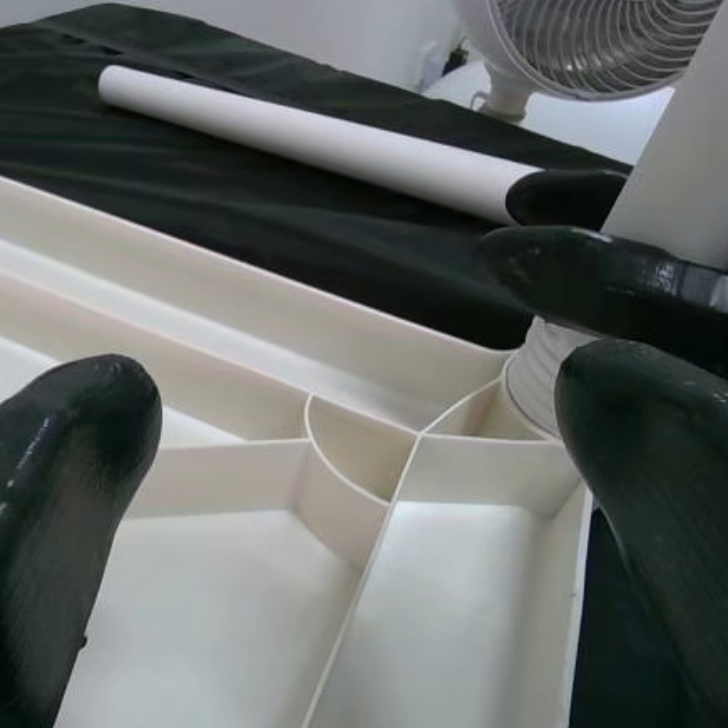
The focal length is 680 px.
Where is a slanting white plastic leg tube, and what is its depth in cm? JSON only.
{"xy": [456, 178], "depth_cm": 37.7}
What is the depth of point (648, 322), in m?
0.15
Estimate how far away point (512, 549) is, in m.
0.20
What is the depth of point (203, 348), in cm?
26.1
